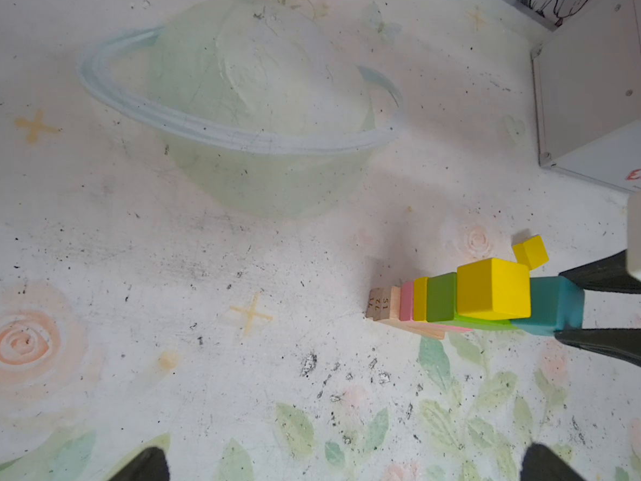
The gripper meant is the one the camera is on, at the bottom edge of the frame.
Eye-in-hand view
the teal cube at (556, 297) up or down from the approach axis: down
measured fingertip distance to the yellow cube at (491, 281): 147 millimetres
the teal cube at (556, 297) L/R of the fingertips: right
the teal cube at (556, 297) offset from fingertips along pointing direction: 123 millimetres
